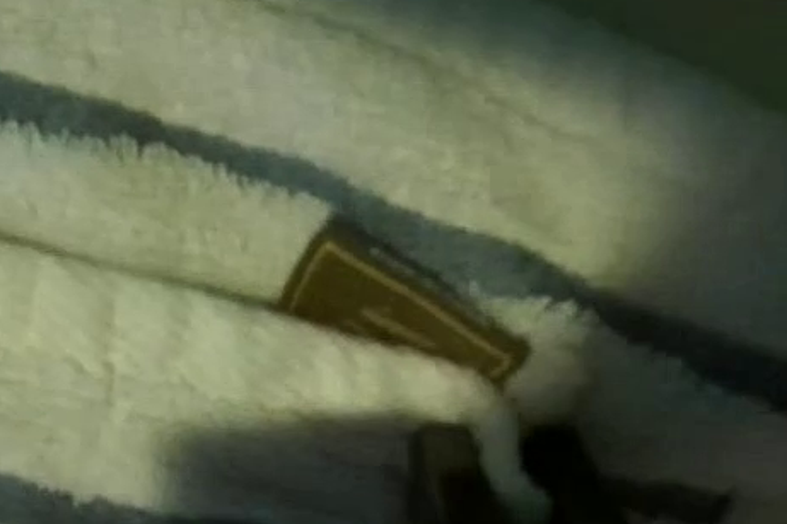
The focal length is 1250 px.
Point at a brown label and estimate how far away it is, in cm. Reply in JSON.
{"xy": [402, 301], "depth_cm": 15.8}
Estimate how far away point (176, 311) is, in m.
0.16
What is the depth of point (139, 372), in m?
0.16
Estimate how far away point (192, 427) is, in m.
0.16
